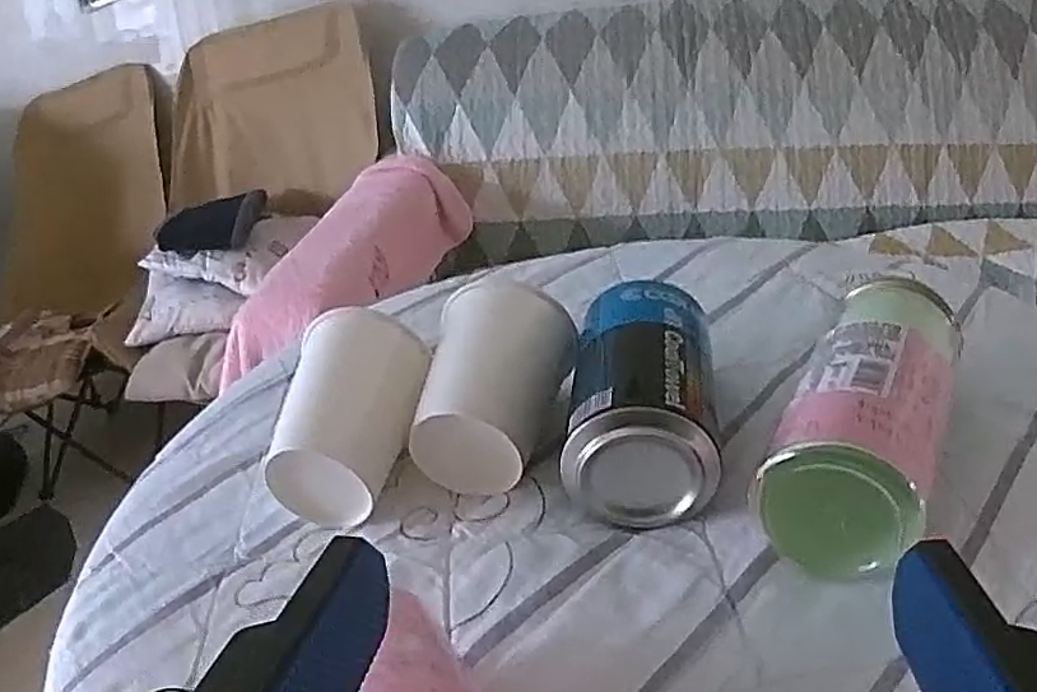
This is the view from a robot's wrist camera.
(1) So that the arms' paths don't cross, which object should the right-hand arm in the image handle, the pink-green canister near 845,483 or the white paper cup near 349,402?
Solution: The pink-green canister
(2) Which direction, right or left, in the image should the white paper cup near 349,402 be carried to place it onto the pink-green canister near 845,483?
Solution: Right
